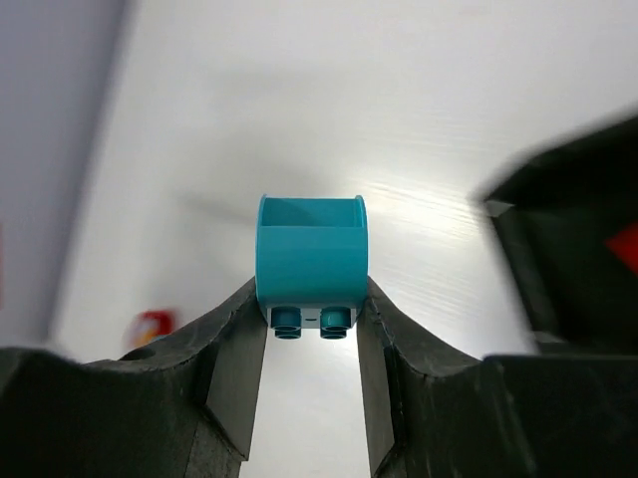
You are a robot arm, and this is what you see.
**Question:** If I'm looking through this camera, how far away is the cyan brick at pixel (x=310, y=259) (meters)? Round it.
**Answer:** 0.11

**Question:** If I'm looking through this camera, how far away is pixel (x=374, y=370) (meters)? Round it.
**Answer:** 0.09

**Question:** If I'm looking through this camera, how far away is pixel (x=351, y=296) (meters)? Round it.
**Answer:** 0.12

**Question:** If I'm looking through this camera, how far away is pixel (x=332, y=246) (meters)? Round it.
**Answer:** 0.12

